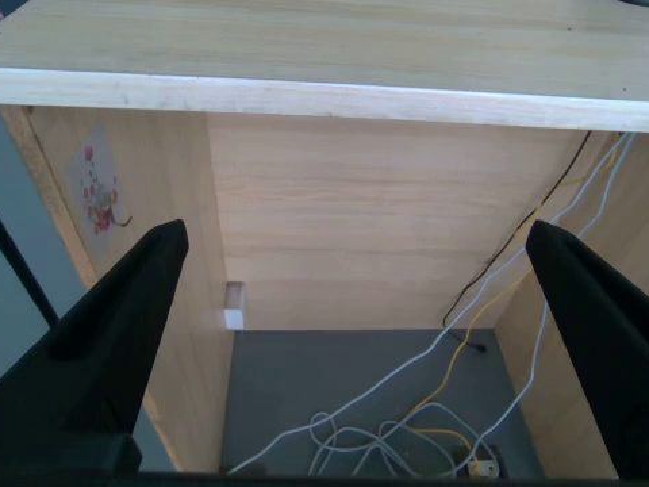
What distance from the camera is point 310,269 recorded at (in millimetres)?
1003

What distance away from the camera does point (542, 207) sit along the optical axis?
0.892 m

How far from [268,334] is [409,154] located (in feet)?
1.978

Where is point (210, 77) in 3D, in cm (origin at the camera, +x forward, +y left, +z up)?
(22.5, 5.8, 8.2)

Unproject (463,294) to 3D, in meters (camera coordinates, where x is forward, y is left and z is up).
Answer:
(1.108, -0.342, -0.129)

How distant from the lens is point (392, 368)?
111.6 centimetres

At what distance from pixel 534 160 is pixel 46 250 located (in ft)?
4.551

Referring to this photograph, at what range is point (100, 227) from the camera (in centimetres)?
38.0

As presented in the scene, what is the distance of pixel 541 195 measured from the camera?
88.6 cm

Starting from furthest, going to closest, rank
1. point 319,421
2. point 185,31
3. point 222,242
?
point 319,421 > point 222,242 > point 185,31

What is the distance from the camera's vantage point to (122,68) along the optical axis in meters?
0.226

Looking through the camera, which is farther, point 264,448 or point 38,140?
point 264,448

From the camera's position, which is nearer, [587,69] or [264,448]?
[587,69]

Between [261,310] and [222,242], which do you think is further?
[261,310]

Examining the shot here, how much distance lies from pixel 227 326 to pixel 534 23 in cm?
87.8

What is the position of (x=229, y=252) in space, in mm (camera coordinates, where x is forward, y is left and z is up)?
(942, 203, -21)

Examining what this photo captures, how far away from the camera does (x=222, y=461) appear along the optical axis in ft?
3.134

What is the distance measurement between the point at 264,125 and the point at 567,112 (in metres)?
0.554

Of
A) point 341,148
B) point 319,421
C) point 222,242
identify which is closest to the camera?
point 341,148

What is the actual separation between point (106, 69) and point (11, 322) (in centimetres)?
132.4

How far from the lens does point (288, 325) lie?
3.789ft

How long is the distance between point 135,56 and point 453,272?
36.27 inches

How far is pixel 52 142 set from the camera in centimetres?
28.9
